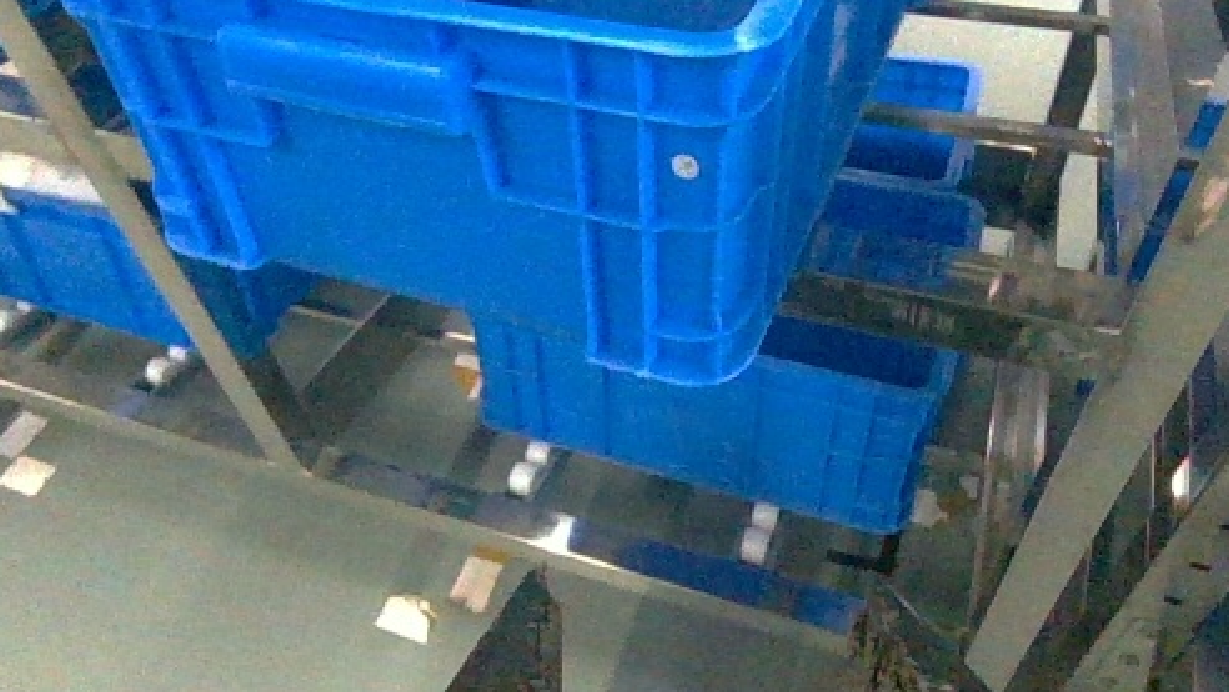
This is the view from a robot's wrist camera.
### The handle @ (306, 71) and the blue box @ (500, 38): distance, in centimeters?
8.2 centimeters

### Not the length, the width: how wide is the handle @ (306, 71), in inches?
1.1 inches

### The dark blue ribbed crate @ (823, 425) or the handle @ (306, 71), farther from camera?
the dark blue ribbed crate

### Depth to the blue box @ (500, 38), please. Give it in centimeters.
35.1 centimeters

